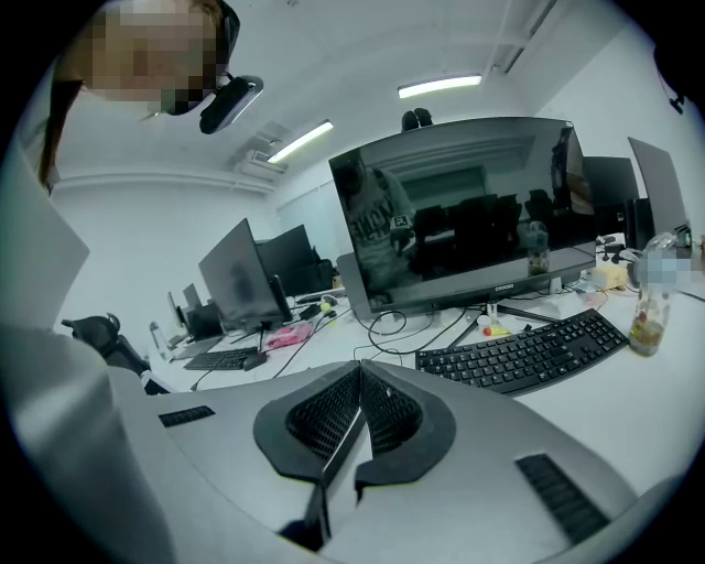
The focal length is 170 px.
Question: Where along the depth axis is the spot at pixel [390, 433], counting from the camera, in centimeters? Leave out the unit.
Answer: 6.9

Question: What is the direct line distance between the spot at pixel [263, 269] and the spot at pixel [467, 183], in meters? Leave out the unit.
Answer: 0.582

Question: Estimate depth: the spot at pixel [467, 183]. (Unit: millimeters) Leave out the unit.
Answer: 256

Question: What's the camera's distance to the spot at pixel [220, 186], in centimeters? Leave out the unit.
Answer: 240.0

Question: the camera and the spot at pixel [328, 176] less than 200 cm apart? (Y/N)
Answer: N

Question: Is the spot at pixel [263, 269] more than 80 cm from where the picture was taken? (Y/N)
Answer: N

